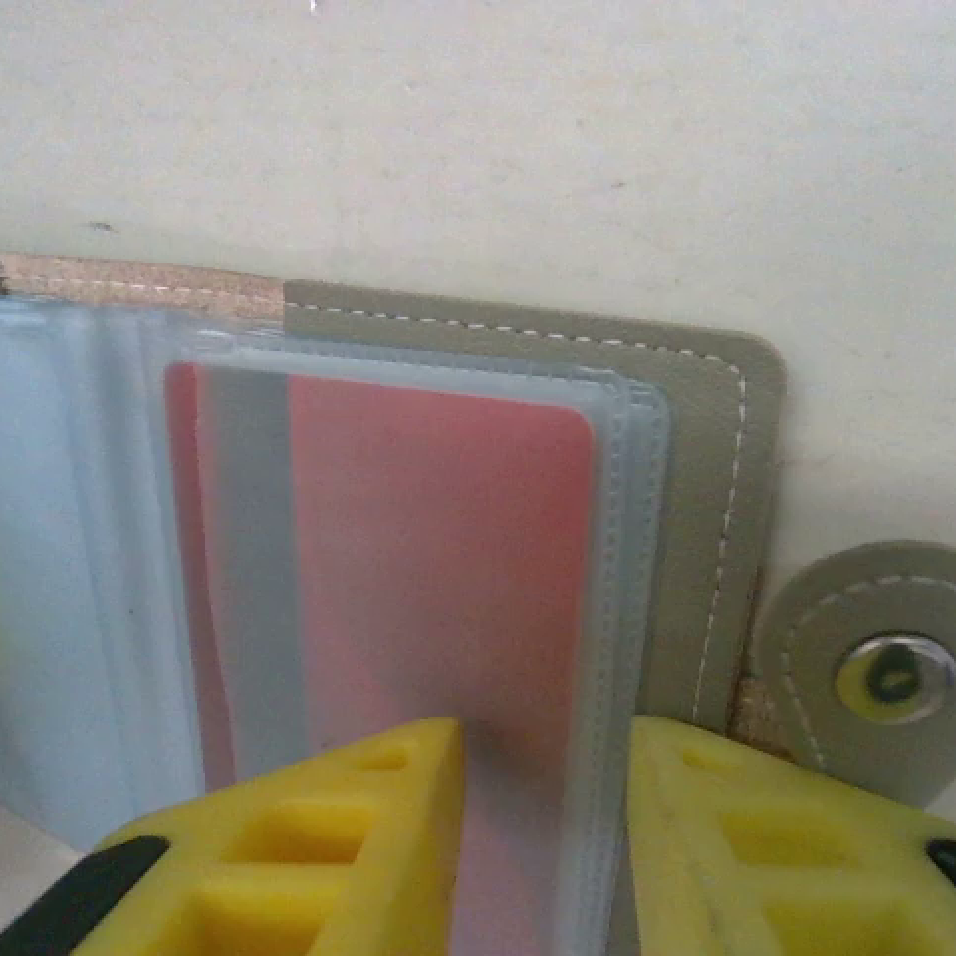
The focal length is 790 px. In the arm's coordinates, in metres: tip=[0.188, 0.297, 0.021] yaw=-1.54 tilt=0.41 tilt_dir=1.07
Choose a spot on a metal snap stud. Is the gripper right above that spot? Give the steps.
Metal snap stud: at (895, 678)
Where the gripper would land: (548, 755)
Offset right in the image ~ 0.037 m
Offset up in the image ~ 0.016 m
Image right, in the arm's axes = (cos(yaw), sin(yaw)) = (cos(-1.54), sin(-1.54)) = (0.031, -1.000)
Image up, in the arm's axes = (-sin(yaw), cos(yaw)) = (1.000, 0.031)
Move = offset right * image right + offset up * image up = 0.037 * (0.031, -1.000) + 0.016 * (1.000, 0.031) = (0.017, -0.037) m
Goal = tip + move = (0.188, 0.297) + (0.017, -0.037) = (0.205, 0.260) m
Distance to move = sqrt(0.017**2 + (-0.037)**2) = 0.041 m
Lined up (within 0.02 m)? 0.041 >= 0.02, so no
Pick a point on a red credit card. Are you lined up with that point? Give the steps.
Red credit card: at (441, 558)
Where the gripper would land: (548, 755)
Offset right in the image ~ -0.013 m
Offset up in the image ~ 0.024 m
Image right, in the arm's axes = (cos(yaw), sin(yaw)) = (cos(-1.54), sin(-1.54)) = (0.031, -1.000)
Image up, in the arm's axes = (-sin(yaw), cos(yaw)) = (1.000, 0.031)
Move = offset right * image right + offset up * image up = -0.013 * (0.031, -1.000) + 0.024 * (1.000, 0.031) = (0.024, 0.014) m
Goal = tip + move = (0.188, 0.297) + (0.024, 0.014) = (0.212, 0.311) m
Distance to move = sqrt(0.024**2 + 0.014**2) = 0.028 m
Lined up (within 0.02 m)? 0.028 >= 0.02, so no
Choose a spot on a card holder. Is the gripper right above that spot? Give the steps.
Card holder: at (719, 459)
Where the gripper would land: (548, 755)
Offset right in the image ~ 0.017 m
Offset up in the image ~ 0.037 m
Image right, in the arm's axes = (cos(yaw), sin(yaw)) = (cos(-1.54), sin(-1.54)) = (0.031, -1.000)
Image up, in the arm's axes = (-sin(yaw), cos(yaw)) = (1.000, 0.031)
Move = offset right * image right + offset up * image up = 0.017 * (0.031, -1.000) + 0.037 * (1.000, 0.031) = (0.038, -0.016) m
Goal = tip + move = (0.188, 0.297) + (0.038, -0.016) = (0.226, 0.281) m
Distance to move = sqrt(0.038**2 + (-0.016)**2) = 0.041 m
Lined up (within 0.02 m)? 0.041 >= 0.02, so no
